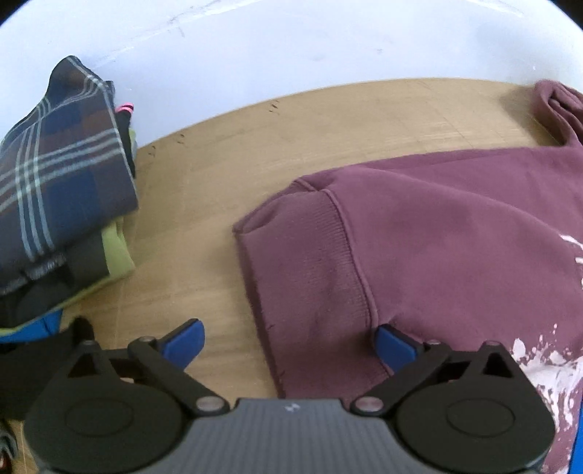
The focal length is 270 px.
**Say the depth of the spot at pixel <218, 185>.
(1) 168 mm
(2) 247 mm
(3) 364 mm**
2

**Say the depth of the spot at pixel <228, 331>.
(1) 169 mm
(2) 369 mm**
1

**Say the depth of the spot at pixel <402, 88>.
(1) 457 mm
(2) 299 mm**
2

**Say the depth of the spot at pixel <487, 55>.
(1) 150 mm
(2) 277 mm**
2

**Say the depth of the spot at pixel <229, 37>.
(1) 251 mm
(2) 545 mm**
1

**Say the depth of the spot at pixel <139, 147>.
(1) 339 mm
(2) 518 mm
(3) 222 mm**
1

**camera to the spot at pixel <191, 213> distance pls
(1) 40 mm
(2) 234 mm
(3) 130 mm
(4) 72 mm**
2

